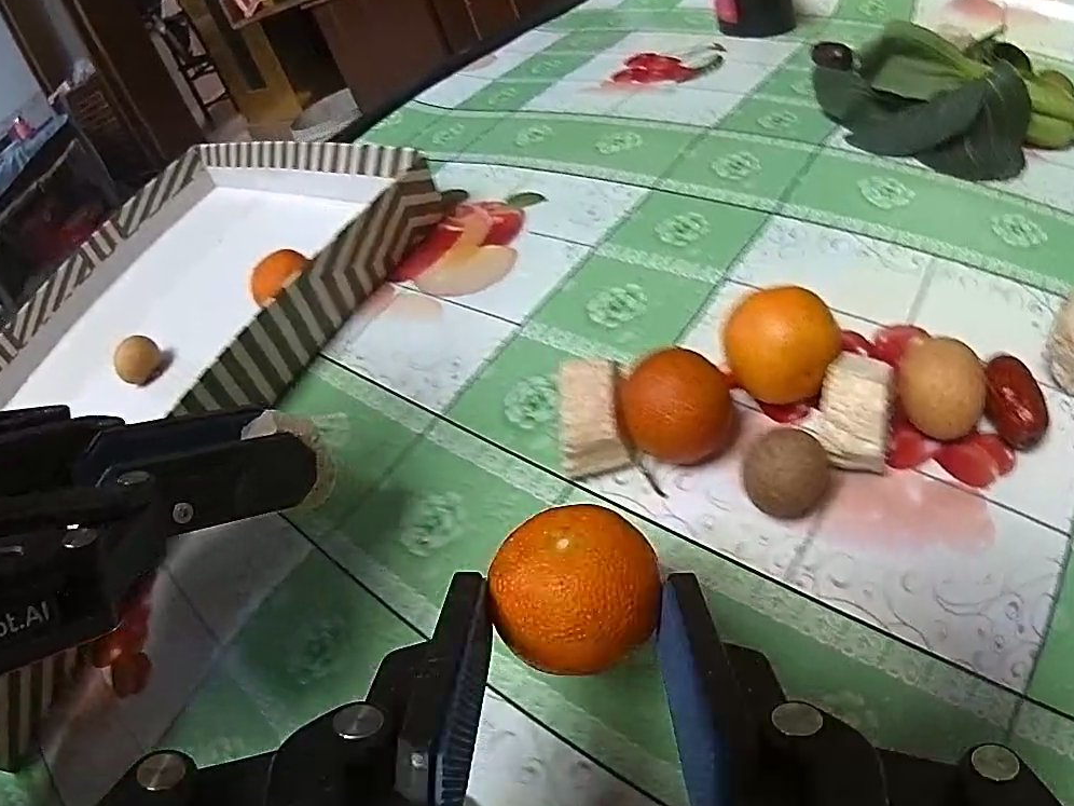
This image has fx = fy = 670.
- Report the vector from the camera to the red date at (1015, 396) as three numbers in centimeters, with axes x right, y down, z forward.
= (12.1, -0.8, 14.8)
